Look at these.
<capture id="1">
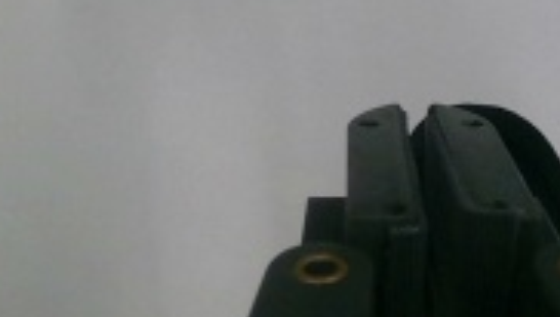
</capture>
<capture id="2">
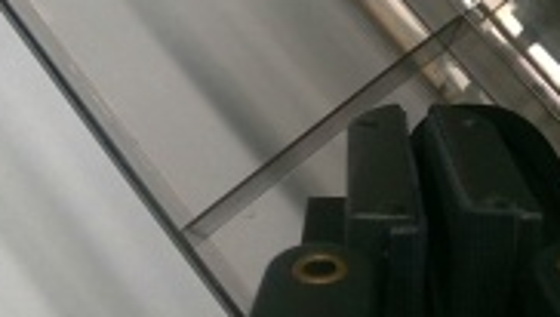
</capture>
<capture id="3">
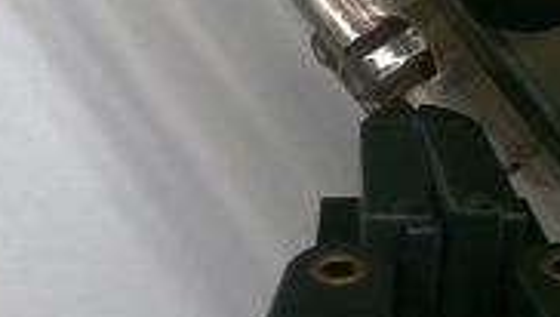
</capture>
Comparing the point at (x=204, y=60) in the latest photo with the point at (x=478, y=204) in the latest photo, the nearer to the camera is the point at (x=478, y=204) in the latest photo.
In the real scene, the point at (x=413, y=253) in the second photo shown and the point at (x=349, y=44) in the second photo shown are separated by 14.6 centimeters, point to point.
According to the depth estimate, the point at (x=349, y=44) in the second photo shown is 21.4 centimeters from the camera.
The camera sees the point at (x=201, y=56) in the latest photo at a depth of 18.5 centimeters.
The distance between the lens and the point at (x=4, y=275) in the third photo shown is 16.8 centimeters.
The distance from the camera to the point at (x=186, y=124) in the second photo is 20.8 centimeters.
